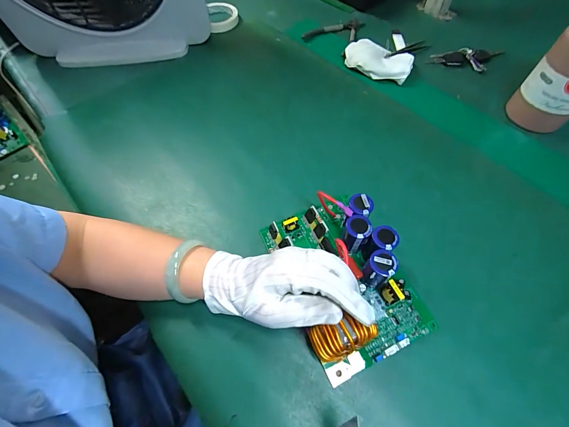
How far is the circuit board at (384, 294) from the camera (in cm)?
32.1
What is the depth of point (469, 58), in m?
0.557
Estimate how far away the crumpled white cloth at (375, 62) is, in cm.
55.3
